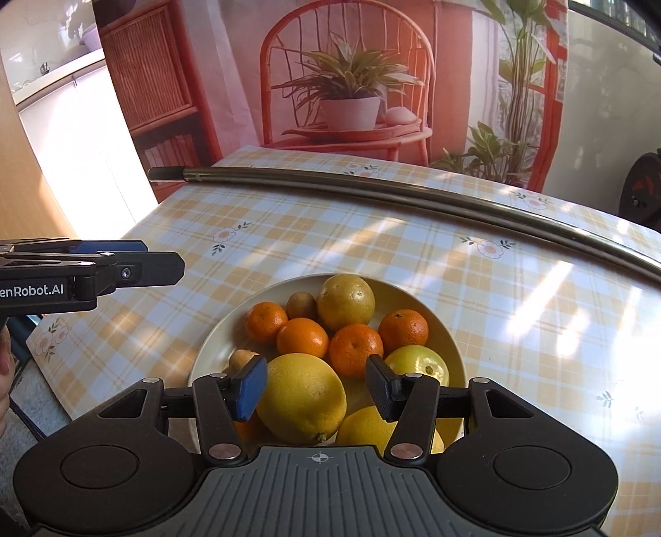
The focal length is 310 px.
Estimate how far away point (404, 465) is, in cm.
5.5
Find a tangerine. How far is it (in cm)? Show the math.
Pixel: (265, 319)
Endpoints: (253, 340), (275, 303)
Apparent span = sqrt((275 - 253)^2 + (340 - 303)^2) = 43 px
Actual span: about 3.4 cm
Distance from the camera = focal length * actual span / apparent span = 310 * 3.4 / 43 = 24.5 cm
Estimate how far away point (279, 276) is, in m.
0.32
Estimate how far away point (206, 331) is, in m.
0.28
